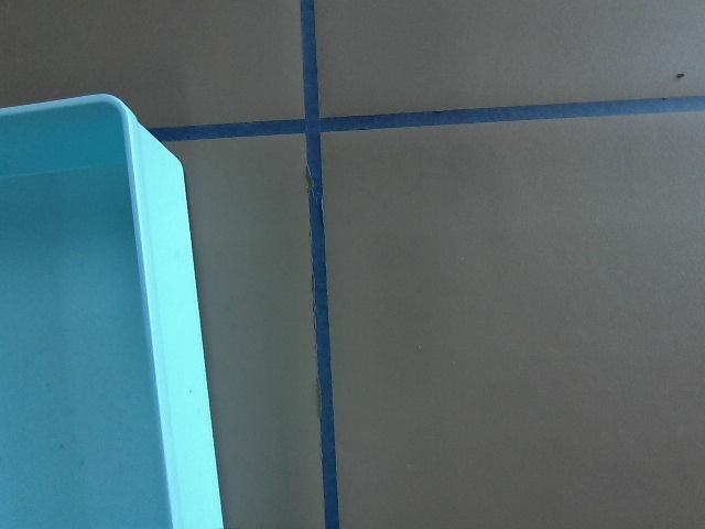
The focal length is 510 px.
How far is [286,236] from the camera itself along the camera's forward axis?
1.189 feet

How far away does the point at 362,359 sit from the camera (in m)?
0.361

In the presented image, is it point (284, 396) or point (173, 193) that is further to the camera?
point (284, 396)

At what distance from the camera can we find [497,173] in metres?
0.359

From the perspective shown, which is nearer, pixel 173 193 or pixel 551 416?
pixel 173 193

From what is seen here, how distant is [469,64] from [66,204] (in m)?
0.302

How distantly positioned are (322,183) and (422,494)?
0.231m

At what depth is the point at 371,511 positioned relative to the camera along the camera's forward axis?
360 millimetres

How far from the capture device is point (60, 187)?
0.361 metres

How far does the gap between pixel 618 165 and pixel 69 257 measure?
0.392m

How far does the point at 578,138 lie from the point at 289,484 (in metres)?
0.319

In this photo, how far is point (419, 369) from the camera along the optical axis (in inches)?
14.17

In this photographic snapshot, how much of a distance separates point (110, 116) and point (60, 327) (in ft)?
0.549

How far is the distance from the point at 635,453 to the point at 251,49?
39.4 centimetres

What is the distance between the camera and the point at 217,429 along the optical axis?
363 millimetres

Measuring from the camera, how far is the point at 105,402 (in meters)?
0.358

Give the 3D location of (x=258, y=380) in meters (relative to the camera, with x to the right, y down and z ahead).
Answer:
(-0.068, 0.084, 0.363)

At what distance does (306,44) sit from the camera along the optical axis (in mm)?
363

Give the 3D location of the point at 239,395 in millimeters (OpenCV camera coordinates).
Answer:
(-81, 94, 363)

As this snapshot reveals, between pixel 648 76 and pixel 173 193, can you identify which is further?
pixel 648 76

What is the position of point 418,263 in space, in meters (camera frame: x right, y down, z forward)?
(0.045, 0.001, 0.360)
